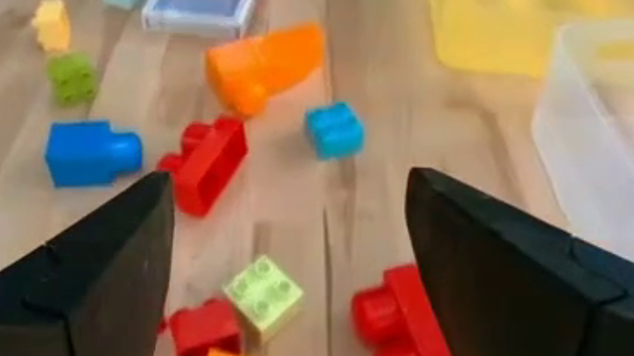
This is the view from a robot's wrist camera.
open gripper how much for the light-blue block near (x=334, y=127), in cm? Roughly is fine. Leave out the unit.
4
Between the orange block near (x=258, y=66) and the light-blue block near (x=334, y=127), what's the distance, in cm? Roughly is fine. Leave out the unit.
8
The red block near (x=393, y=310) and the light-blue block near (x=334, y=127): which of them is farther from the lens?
light-blue block
